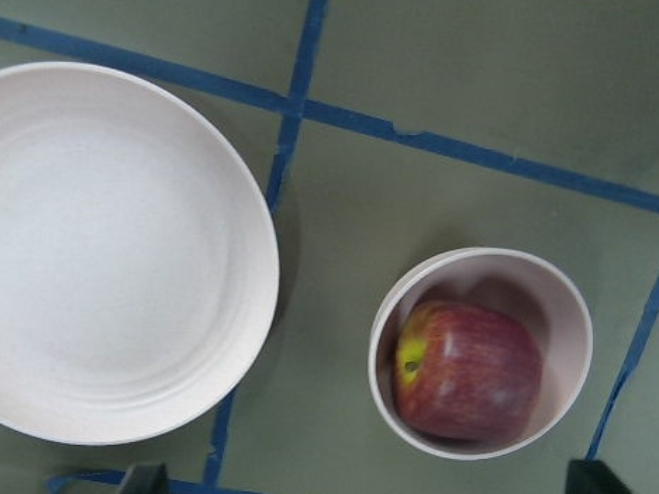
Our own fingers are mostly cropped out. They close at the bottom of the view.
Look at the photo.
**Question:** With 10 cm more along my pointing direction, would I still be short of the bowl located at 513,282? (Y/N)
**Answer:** Y

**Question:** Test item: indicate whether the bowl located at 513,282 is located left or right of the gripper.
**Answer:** right

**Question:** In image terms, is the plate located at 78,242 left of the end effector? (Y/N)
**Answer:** Y

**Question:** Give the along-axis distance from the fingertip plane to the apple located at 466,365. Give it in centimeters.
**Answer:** 17.3 cm

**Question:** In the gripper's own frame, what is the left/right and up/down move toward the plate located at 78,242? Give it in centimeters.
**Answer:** 14.5 cm to the left, then 3.9 cm up

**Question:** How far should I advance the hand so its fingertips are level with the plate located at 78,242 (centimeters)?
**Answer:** 20.6 cm

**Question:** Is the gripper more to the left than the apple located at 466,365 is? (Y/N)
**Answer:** Y

